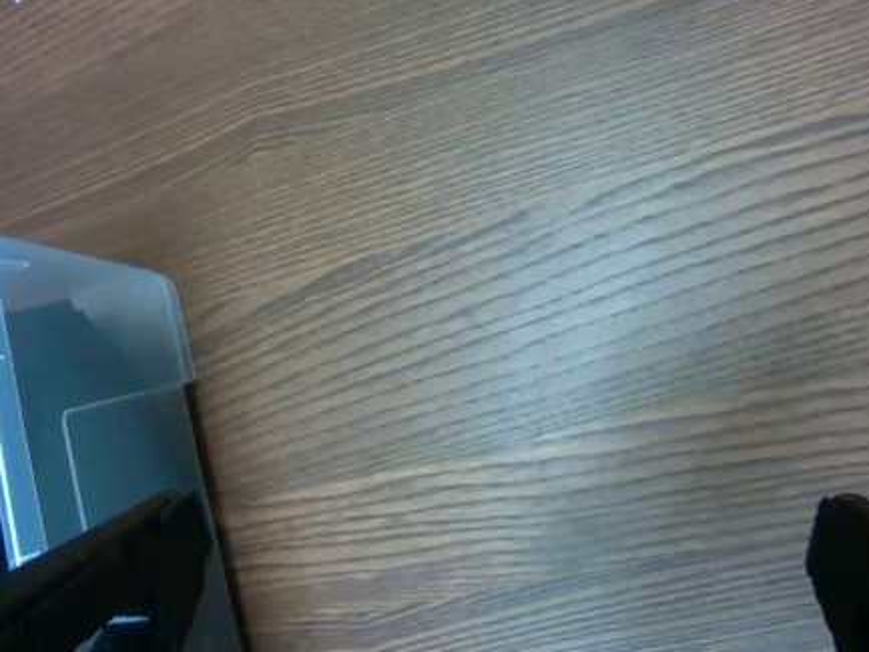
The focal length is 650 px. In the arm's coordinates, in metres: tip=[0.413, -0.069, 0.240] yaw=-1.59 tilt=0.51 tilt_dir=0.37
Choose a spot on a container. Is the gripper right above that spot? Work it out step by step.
Container: pixel (61, 321)
Spot straight below the gripper: (608, 376)
Offset right in the image ≈ -0.252 m
Offset up in the image ≈ 0.026 m
Image right, in the arm's axes = (cos(yaw), sin(yaw)) = (cos(-1.59), sin(-1.59)) = (-0.019, -1.000)
Image up, in the arm's axes = (-sin(yaw), cos(yaw)) = (1.000, -0.019)
Move = offset right · image right + offset up · image up = -0.252 · (-0.019, -1.000) + 0.026 · (1.000, -0.019) = (0.031, 0.252) m
Target = tip + move = (0.413, -0.069) + (0.031, 0.252) = (0.444, 0.183) m
Distance to move = √(0.031² + 0.252²) = 0.254 m
Lined up (within 0.02 m)? 0.254 ≥ 0.02, so no
